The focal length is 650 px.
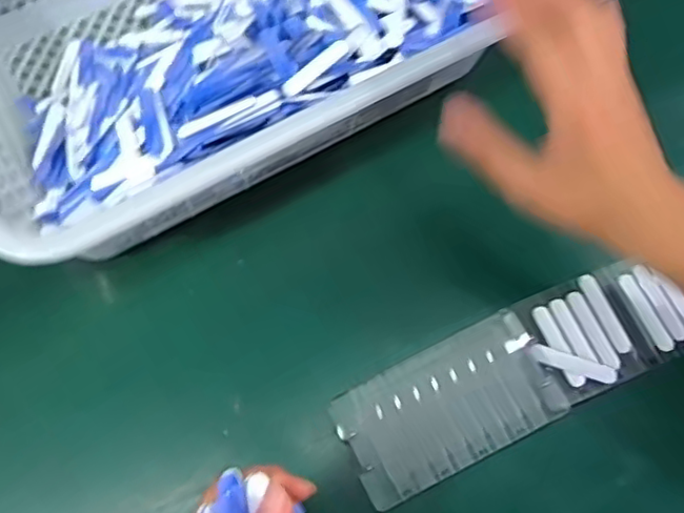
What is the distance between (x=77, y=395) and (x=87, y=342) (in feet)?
0.105

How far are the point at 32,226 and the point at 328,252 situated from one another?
0.177 metres

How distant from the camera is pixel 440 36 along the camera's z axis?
40.1cm

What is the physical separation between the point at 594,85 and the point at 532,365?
16.0 centimetres

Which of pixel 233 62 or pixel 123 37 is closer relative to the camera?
pixel 233 62

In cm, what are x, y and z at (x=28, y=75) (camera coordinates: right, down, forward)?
(-22.3, -12.9, 46.3)

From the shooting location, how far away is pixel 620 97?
0.326 meters

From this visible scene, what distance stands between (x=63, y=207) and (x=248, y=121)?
12.1 centimetres

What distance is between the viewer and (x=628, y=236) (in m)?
0.333

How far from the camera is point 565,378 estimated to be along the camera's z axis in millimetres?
382

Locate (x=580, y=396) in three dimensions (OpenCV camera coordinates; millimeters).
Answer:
(139, 82, 379)

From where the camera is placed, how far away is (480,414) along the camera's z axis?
1.210ft

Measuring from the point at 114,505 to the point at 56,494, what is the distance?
33 mm

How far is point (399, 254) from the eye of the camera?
0.423m

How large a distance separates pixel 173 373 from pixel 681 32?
0.464m

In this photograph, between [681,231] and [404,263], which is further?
[404,263]

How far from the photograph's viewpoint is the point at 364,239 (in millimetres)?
425

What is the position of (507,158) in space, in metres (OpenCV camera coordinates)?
(0.085, -0.050, 0.332)

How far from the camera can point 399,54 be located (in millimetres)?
401

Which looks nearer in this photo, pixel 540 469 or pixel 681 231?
pixel 681 231

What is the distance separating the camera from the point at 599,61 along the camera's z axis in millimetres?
318

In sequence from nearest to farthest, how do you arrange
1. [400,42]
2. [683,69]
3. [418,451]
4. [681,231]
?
[681,231] → [418,451] → [400,42] → [683,69]

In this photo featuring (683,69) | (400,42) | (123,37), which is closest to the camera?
(400,42)
